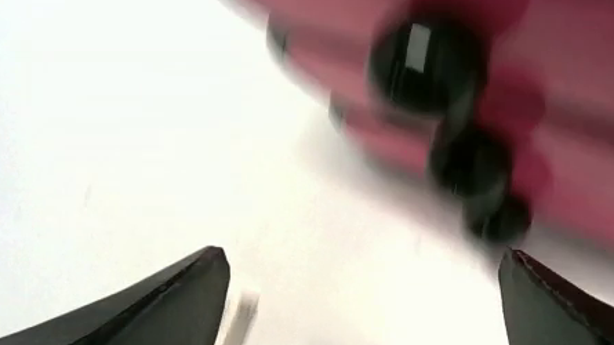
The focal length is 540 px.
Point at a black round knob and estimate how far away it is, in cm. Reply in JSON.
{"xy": [427, 62], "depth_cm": 12.7}
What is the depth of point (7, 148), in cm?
42.4
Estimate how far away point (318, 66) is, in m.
0.206
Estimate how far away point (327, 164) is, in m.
0.316
